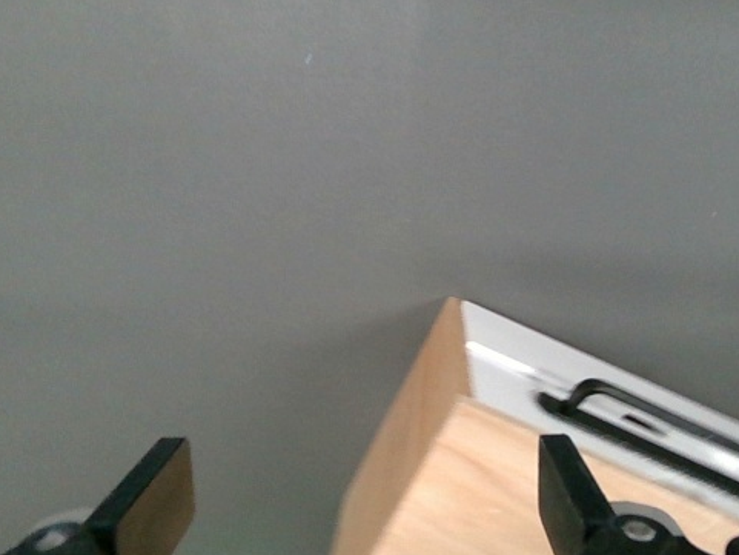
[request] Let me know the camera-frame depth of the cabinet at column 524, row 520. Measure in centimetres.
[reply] I'd say 39.5 centimetres.
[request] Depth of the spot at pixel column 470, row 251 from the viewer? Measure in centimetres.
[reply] The depth is 56.2 centimetres.
